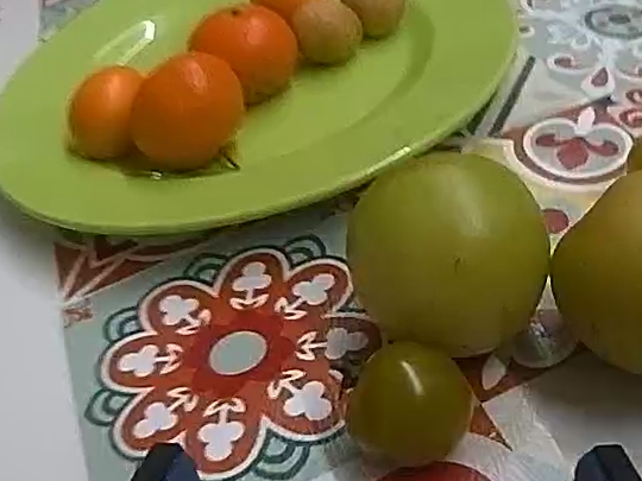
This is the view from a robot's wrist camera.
The actual distance between the big green fruit at column 449, row 248 and the green plate at column 409, row 87 is close to 12 cm.
Between the green plate and the big green fruit at column 449, row 248, the nearer to the camera turns out to be the big green fruit.
A gripper closing on the big green fruit at column 449, row 248 needs an opening of about 5 cm.
